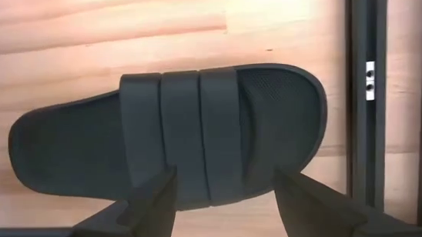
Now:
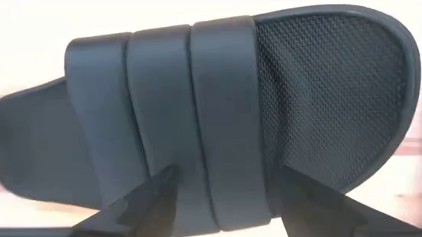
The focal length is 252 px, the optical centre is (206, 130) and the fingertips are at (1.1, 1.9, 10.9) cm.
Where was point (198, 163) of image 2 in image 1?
[200, 158]
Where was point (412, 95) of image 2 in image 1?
[323, 120]
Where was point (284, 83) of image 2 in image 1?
[254, 109]
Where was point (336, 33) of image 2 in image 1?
[282, 81]
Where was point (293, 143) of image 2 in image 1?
[259, 147]
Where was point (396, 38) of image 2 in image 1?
[313, 86]
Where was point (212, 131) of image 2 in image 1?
[211, 137]
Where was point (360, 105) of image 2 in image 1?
[296, 125]
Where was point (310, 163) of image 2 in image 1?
[269, 159]
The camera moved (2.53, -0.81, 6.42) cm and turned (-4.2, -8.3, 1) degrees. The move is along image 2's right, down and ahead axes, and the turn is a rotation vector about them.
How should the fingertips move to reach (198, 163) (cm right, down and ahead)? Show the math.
Match in image 1: (200, 158)
Lens distortion: small
With the camera's turn undone = (200, 158) rotated by (4.2, 8.3, -1) degrees = (237, 139)
Shift in x = 237 - 198 = 39 px
Pixels from centre = 237 - 206 = 31 px
Depth = (focal length * move right - pixels from centre * move ahead) / shift = (252 * 2.53 - 31 * 6.42) / 39 = (637.56 - 199.02) / 39 = 438.54 / 39 = 11.2 cm
Right of the camera = (x - centre x) * depth / focal length = (198 - 206) * 11.2 / 252 = -0.4 cm
Down from the camera = (y - centre y) * depth / focal length = (163 - 130) * 11.2 / 252 = 1.5 cm
From the fingertips = (right, down, depth) - fingertips = (-0.4, 1.5, 11.2) - (1.1, 1.9, 10.9) = (-1.5, -0.4, 0.3) cm
Is that point where the fingertips would close? yes
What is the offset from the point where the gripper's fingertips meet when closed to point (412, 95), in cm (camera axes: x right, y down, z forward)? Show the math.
Match in image 1: (323, 120)
Lens distortion: small
With the camera's turn undone = (323, 120) rotated by (4.2, 8.3, -1) degrees = (371, 97)
Shift in x = 371 - 412 = -41 px
Pixels from centre = 371 - 206 = 165 px
Depth = (focal length * move right - pixels from centre * move ahead) / shift = (252 * 2.53 - 165 * 6.42) / (-41) = (637.56 - 1059.3) / (-41) = -421.74 / (-41) = 10.3 cm
Right of the camera = (x - centre x) * depth / focal length = (412 - 206) * 10.3 / 252 = 8.4 cm
Down from the camera = (y - centre y) * depth / focal length = (95 - 130) * 10.3 / 252 = -1.4 cm
From the fingertips = (right, down, depth) - fingertips = (8.4, -1.4, 10.3) - (1.1, 1.9, 10.9) = (7.3, -3.3, -0.6) cm
Is that point where the fingertips would close? no
